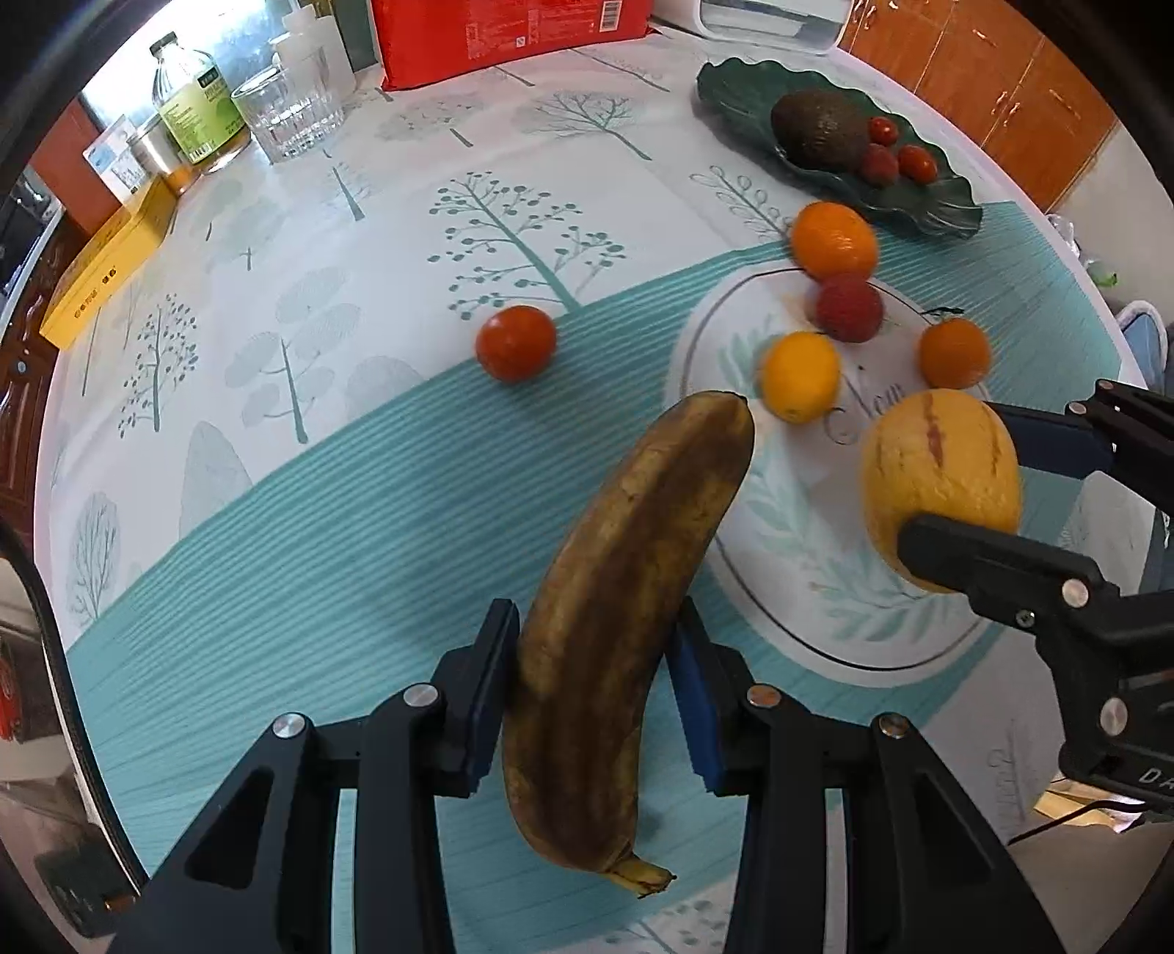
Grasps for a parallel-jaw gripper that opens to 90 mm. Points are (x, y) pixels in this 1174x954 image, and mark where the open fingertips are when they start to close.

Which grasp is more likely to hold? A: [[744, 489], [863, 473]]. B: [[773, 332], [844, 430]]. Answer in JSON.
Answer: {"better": "B", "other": "misses"}

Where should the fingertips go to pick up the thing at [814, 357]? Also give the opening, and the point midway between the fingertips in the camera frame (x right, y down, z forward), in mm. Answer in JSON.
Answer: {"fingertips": [[741, 343], [840, 434]], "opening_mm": 55, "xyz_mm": [83, -44, 163]}

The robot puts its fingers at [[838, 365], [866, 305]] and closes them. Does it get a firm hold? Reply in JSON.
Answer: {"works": true}

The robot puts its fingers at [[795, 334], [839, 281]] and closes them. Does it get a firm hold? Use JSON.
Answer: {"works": false, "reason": "blocked"}

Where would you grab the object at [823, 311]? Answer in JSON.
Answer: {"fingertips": [[810, 285], [870, 360]]}

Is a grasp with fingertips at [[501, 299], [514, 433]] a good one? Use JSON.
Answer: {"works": true}

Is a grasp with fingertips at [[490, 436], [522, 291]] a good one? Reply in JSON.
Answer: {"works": true}

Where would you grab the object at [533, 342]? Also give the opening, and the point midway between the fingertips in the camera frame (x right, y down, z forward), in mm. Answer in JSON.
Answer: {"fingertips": [[455, 374], [586, 343]], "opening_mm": 52, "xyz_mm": [-25, -54, 166]}

